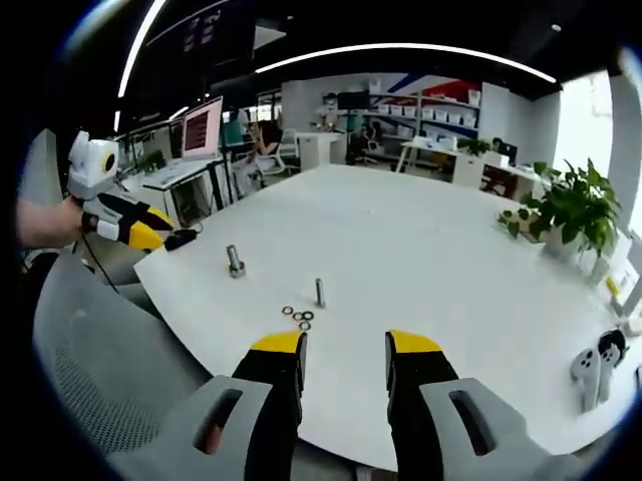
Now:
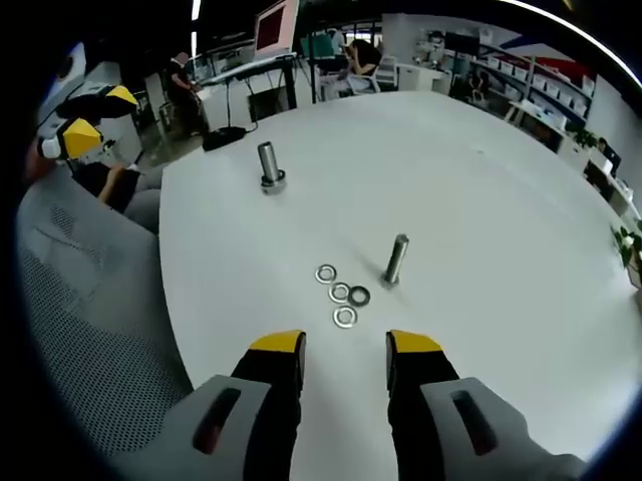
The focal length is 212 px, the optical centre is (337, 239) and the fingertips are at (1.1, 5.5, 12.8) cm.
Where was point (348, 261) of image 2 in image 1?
[296, 300]
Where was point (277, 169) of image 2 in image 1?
[238, 261]
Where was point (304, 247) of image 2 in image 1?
[267, 300]
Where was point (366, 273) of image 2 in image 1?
[307, 303]
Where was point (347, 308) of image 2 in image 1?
[303, 323]
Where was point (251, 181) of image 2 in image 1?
[220, 271]
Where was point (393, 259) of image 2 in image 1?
[318, 292]
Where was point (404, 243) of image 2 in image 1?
[320, 282]
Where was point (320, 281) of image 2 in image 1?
[285, 314]
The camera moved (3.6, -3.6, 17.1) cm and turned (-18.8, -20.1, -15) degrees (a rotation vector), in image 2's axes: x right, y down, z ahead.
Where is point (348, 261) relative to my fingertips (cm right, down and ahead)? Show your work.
Match in image 1: (296, 300)
Lens distortion: too large to triangulate
Depth by eye ≈ 19.6 cm
Right of the camera = (x - centre x) * depth / focal length = (348 - 337) * 19.6 / 212 = 1.0 cm
Down from the camera = (y - centre y) * depth / focal length = (261 - 239) * 19.6 / 212 = 2.0 cm
Offset = (right, down, depth) - fingertips = (1.0, 2.0, 19.6) - (1.1, 5.5, 12.8) = (-0.1, -3.5, 6.8) cm
Between the fingers? no
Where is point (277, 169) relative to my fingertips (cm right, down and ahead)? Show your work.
Match in image 1: (238, 261)
Lens distortion: too large to triangulate
Depth by eye ≈ 25.4 cm
Right of the camera ≈ -7.7 cm
Down from the camera ≈ -8.9 cm
Offset = (right, down, depth) - fingertips = (-7.7, -8.9, 25.4) - (1.1, 5.5, 12.8) = (-8.8, -14.4, 12.6) cm
Between the fingers? no
